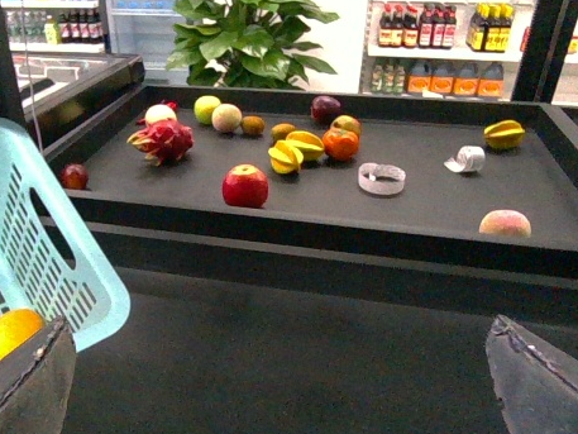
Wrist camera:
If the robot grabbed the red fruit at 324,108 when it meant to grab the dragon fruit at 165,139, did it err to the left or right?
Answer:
Right.
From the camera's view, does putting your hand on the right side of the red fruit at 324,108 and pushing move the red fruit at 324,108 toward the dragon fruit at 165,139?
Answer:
Yes.
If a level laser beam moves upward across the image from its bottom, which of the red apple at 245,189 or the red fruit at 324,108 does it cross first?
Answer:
The red apple.
